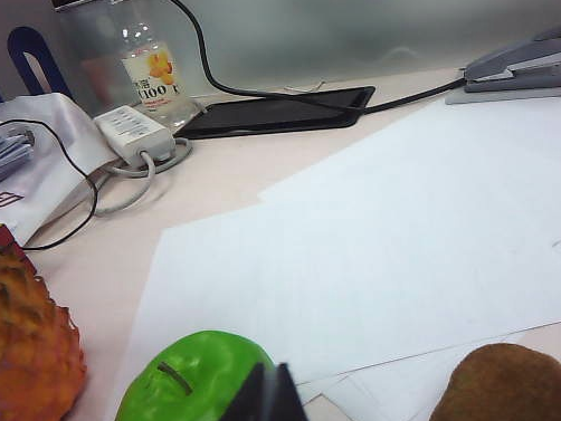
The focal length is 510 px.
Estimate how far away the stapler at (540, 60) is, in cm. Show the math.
Real size ~ 6.4 cm
Opposite edges: (538, 34), (543, 95)
Size in the image = sqrt((543 - 538)**2 + (95 - 34)**2) = 61 px
Depth = focal length * real size / size in the image = 510 * 6.4 / 61 = 53.5 cm
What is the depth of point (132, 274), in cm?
43.6
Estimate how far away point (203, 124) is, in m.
0.689
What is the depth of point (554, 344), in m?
0.275
